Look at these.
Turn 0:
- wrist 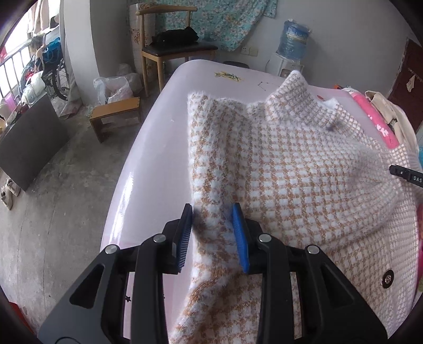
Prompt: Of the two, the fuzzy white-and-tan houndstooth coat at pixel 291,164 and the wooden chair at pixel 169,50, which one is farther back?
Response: wooden chair

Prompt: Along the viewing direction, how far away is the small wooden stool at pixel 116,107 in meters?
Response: 0.694

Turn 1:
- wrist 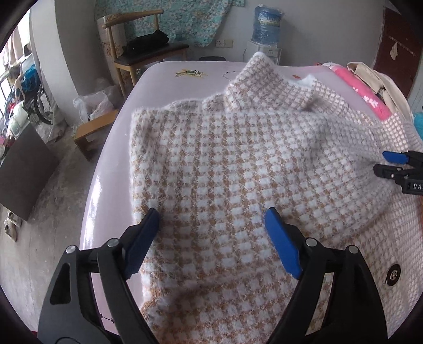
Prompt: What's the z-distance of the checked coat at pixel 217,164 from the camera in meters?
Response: 0.142

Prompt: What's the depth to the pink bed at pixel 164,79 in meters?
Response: 0.281

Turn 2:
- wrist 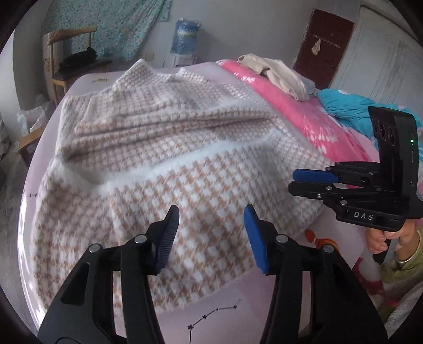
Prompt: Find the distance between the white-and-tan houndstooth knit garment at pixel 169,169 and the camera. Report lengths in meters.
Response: 0.185

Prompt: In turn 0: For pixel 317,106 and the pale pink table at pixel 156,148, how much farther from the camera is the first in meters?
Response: 0.056

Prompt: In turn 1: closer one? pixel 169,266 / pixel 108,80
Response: pixel 169,266

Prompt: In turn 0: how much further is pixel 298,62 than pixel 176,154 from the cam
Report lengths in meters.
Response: 0.938

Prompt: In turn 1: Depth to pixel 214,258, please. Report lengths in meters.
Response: 0.099

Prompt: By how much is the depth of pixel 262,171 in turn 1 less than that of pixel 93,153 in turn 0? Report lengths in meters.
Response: 0.583

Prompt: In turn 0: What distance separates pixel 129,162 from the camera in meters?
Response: 0.170

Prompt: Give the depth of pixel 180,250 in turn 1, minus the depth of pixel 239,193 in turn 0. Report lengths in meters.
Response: -0.034

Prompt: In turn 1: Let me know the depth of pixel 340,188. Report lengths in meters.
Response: 0.119

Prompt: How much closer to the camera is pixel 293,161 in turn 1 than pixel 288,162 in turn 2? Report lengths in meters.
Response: 0.116

